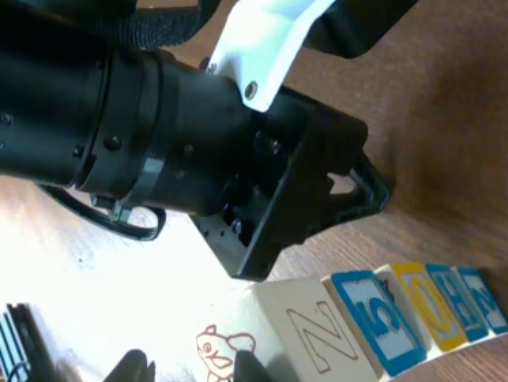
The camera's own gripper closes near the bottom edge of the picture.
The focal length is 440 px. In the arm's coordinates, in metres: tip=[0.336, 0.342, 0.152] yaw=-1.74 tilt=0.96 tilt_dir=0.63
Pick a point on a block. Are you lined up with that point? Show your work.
Block: at (382, 332)
Going straight down, the gripper lands at: (216, 367)
Gap right in the image ≈ 0.021 m
Gap up in the image ≈ 0.008 m
Image right, in the arm's axes = (cos(yaw), sin(yaw)) = (cos(-1.74), sin(-1.74)) = (-0.168, -0.986)
Image up, in the arm's axes = (-sin(yaw), cos(yaw)) = (0.986, -0.168)
Move = gap right · image right + gap up · image up = 0.021 · (-0.168, -0.986) + 0.008 · (0.986, -0.168) = (0.004, -0.022) m
New position = tip + move = (0.336, 0.342) + (0.004, -0.022) = (0.340, 0.320) m
Distance to move = √(0.004² + (-0.022)²) = 0.022 m
Lined up (within 0.02 m)? 0.022 ≥ 0.02, so no
